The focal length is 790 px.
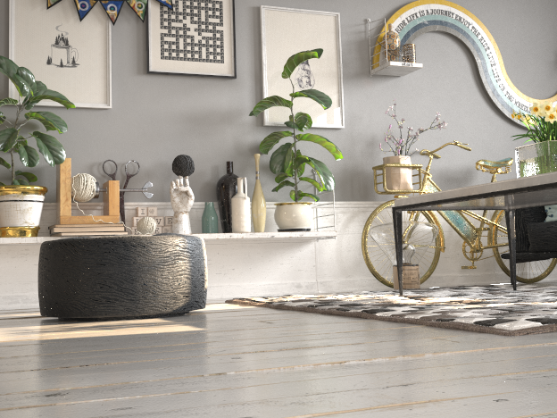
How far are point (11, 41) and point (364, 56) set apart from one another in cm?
232

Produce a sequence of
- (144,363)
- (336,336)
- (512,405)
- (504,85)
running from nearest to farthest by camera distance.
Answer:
1. (512,405)
2. (144,363)
3. (336,336)
4. (504,85)

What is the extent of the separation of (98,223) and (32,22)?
1.26 meters

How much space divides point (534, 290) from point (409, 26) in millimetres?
2331

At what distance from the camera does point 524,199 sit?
142 inches

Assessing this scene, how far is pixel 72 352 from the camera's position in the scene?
2.07 metres

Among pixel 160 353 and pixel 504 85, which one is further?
pixel 504 85

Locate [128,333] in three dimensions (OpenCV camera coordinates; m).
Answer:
(-0.48, 0.40, 2.58)

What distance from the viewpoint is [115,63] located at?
15.7 feet

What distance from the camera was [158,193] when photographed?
4839 mm

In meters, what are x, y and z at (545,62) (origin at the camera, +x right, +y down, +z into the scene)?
(2.07, -1.13, 6.03)

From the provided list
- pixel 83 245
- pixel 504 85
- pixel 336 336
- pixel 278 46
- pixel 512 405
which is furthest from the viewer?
pixel 504 85

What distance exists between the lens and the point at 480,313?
102 inches

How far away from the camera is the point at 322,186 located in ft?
16.0

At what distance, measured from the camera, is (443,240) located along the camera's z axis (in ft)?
17.5

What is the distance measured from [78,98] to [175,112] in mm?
596

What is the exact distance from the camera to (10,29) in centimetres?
455

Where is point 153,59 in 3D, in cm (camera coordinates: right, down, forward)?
(-77, -93, 486)

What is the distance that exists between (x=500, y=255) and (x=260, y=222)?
1.97 meters

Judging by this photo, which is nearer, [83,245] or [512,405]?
[512,405]

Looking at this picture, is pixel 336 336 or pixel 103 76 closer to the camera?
pixel 336 336

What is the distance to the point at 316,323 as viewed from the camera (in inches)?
106

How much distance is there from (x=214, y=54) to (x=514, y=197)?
91.1 inches
